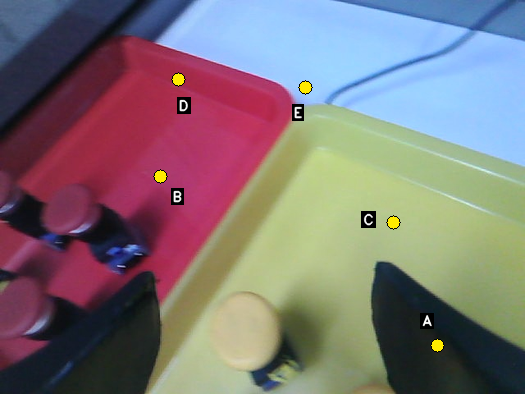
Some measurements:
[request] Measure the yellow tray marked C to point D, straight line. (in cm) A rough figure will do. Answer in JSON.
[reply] {"answer_cm": 26}
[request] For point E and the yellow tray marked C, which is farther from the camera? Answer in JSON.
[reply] {"answer": "point E"}
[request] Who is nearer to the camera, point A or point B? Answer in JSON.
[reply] {"answer": "point A"}
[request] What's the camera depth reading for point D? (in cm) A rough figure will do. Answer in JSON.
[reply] {"answer_cm": 42}
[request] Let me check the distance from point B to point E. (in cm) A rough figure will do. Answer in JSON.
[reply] {"answer_cm": 16}
